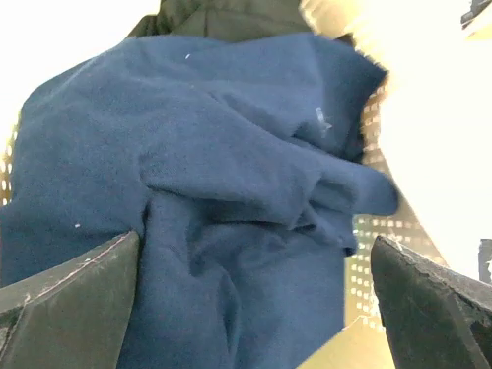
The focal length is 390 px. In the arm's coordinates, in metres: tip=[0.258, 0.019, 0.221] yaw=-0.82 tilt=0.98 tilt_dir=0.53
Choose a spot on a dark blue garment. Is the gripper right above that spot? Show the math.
Dark blue garment: pixel (199, 144)
Going straight down, the gripper lands at: (235, 237)
Error right in the picture ≈ -0.020 m
Error up in the picture ≈ 0.039 m
Picture right, in the arm's axes = (cos(yaw), sin(yaw)) = (cos(-0.82), sin(-0.82)) = (0.682, -0.731)
Picture up, in the arm's axes = (-sin(yaw), cos(yaw)) = (0.731, 0.682)
Move = error right × picture right + error up × picture up = -0.020 × (0.682, -0.731) + 0.039 × (0.731, 0.682) = (0.015, 0.041) m
Goal = tip + move = (0.258, 0.019) + (0.015, 0.041) = (0.273, 0.060) m
Length of the move = √(0.015² + 0.041²) = 0.044 m
Lined up (within 0.02 m)? 0.044 ≥ 0.02, so no
